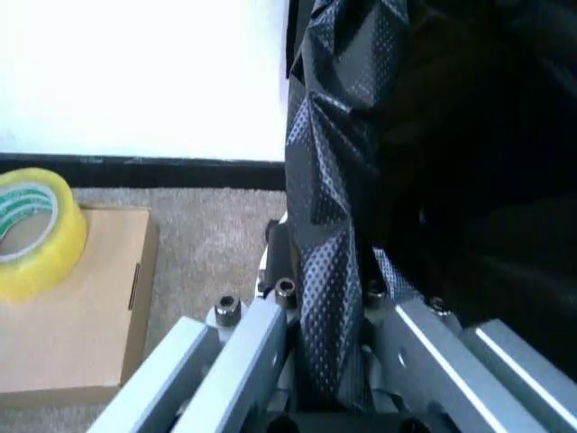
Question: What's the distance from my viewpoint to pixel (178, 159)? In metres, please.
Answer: Approximately 0.480 m.

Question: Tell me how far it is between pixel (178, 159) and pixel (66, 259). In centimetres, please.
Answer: Approximately 19.2 cm.

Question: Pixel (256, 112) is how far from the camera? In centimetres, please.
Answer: Approximately 43.9 cm.

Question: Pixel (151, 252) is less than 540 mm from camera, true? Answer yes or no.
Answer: Yes.

